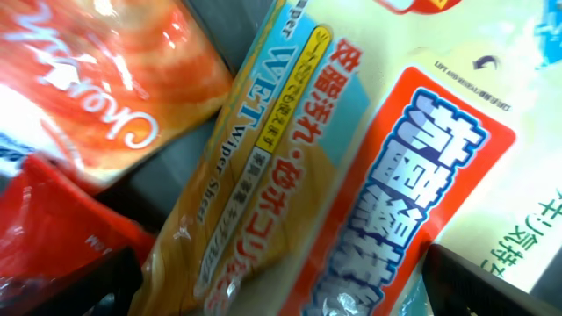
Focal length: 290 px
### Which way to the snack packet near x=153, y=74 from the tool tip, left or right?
Left.

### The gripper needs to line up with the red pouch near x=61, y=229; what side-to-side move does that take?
Left: 69 mm.

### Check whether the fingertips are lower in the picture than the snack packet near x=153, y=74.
Yes.

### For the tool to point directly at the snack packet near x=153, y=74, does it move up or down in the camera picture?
Up.

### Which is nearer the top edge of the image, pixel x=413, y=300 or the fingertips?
The fingertips.

